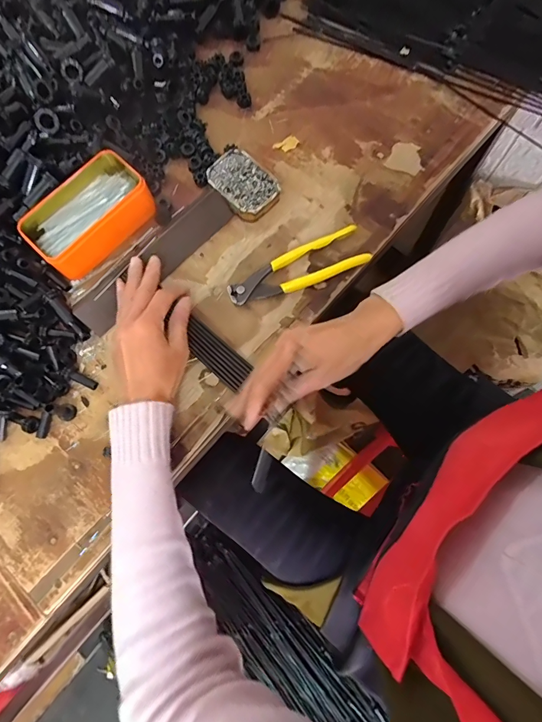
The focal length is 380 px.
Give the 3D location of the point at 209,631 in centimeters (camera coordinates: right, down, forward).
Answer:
(-5.1, 22.5, 31.6)

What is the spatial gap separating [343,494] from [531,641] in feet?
3.015

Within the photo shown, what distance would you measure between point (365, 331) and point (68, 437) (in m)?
0.332

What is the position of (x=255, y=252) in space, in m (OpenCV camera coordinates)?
(-0.018, -0.131, 0.460)

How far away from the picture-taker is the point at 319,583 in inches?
18.05

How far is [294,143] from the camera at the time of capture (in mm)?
483

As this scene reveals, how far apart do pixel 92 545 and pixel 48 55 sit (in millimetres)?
581

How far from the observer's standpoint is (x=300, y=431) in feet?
3.444

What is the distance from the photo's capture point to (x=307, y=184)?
18.53 inches

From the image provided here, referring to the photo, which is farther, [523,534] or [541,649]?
[523,534]

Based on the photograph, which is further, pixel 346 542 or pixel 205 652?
pixel 346 542

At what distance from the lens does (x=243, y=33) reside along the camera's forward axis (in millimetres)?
513

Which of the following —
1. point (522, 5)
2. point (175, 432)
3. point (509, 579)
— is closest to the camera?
point (509, 579)

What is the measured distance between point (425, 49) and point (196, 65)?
0.298 metres

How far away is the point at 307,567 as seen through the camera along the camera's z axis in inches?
18.25

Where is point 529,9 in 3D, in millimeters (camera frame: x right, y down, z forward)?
(313, -427, 461)

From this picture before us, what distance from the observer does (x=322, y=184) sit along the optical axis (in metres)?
0.470

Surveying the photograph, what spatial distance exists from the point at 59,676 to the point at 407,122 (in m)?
1.470

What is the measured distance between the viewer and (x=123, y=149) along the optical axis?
46.7cm

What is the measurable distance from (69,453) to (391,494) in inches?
15.64

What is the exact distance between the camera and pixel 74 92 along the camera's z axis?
0.443 metres

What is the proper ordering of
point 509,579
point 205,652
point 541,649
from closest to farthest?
point 541,649 < point 509,579 < point 205,652

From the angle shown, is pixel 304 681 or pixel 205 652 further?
pixel 304 681
